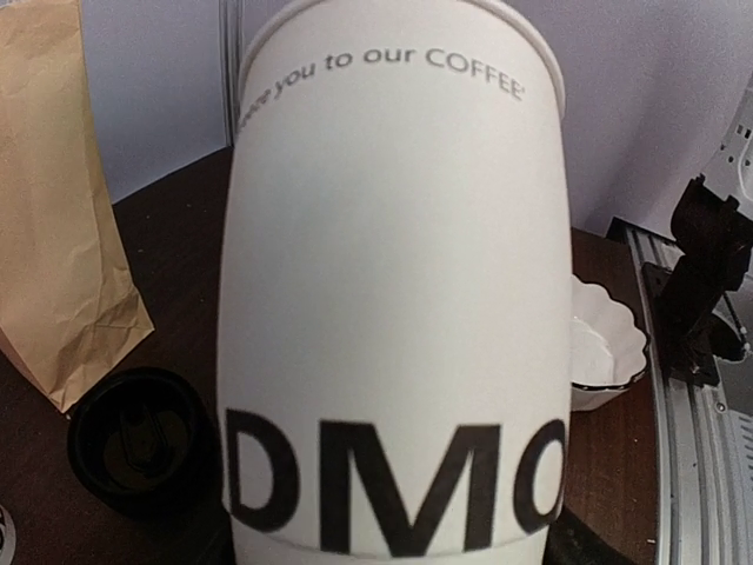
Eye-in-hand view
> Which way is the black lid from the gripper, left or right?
Left, that's it.
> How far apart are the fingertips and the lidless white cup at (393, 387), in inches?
roughly 2.5 inches
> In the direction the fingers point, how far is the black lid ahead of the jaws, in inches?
3.0 inches forward.
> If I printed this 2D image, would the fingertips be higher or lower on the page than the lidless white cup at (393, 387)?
In the 2D image, the fingertips appear lower than the lidless white cup at (393, 387).
